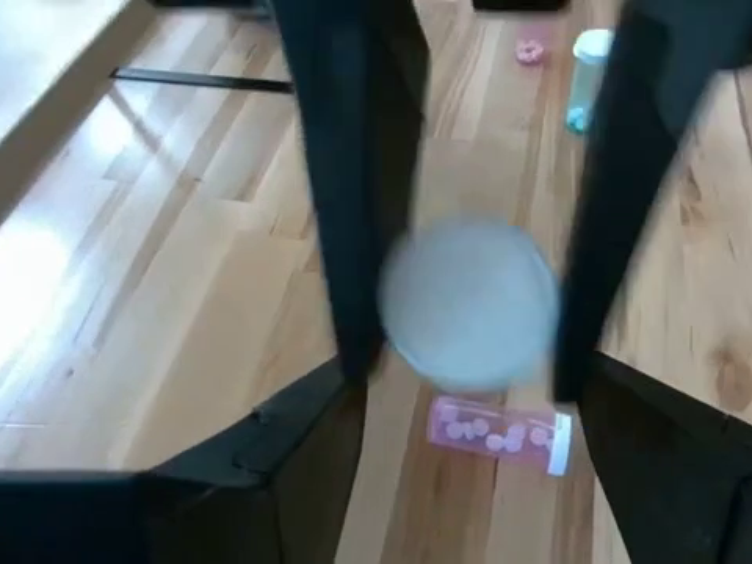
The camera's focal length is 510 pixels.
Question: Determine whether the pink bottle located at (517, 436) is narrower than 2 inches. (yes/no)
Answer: Yes.

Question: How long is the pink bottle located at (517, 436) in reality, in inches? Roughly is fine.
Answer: Around 3 inches.

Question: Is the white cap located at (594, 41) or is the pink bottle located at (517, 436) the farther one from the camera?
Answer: The white cap.

